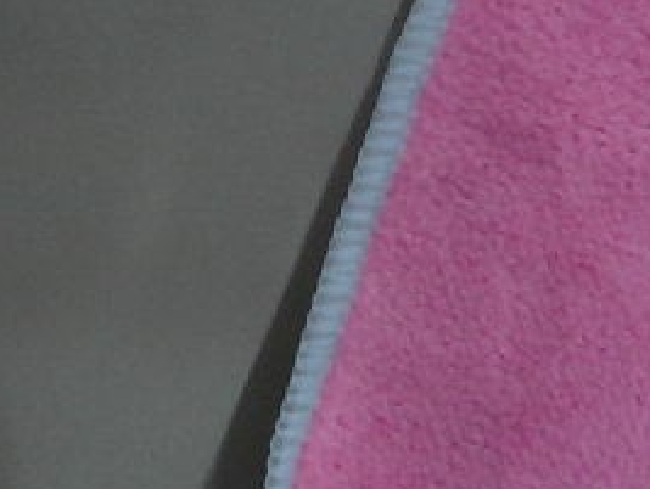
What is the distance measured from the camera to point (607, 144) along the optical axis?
0.184 meters

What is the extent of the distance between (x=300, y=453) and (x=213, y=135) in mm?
50

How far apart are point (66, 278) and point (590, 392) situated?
8.7 cm

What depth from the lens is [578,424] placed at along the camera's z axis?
0.621 feet

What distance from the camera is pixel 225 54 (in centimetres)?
16.4

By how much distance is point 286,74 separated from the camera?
16.7 cm

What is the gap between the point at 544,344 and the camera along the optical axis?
0.612 feet

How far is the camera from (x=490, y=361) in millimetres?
184

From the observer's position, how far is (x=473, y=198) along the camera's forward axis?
0.588 ft

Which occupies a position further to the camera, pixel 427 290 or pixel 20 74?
pixel 427 290

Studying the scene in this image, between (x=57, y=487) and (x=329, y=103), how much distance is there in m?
0.069

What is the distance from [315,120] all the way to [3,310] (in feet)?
0.173

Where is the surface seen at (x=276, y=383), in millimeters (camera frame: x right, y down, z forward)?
(-7, 21, 175)

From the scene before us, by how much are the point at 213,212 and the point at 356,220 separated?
2.2cm

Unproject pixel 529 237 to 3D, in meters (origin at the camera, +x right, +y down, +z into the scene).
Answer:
(0.033, -0.001, 0.183)

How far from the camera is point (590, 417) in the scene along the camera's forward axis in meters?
0.190

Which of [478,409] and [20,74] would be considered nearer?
[20,74]

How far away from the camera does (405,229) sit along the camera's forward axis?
0.176 metres

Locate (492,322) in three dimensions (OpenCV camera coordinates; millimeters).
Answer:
(27, 12, 184)

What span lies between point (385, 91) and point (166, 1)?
3.6cm

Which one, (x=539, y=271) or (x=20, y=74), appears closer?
(x=20, y=74)
